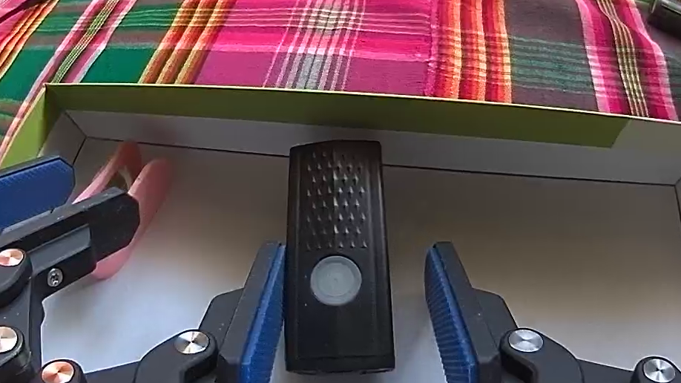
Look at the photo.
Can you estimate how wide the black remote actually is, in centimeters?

Roughly 2.6 cm

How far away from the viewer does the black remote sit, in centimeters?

Roughly 11.3 cm

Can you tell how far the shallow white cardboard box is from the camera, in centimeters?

Roughly 12.5 cm

